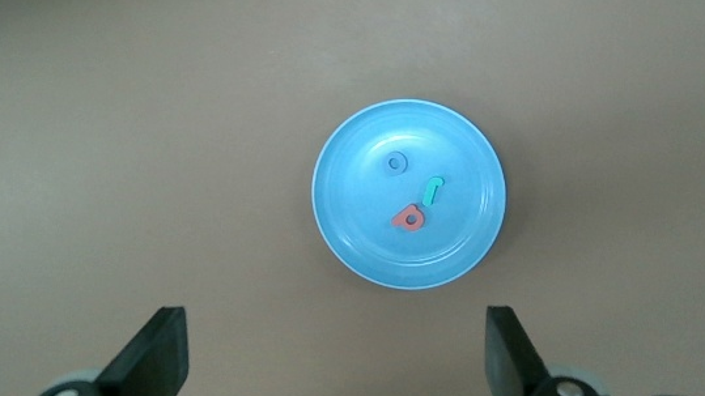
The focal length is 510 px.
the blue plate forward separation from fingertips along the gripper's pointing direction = 14.4 in
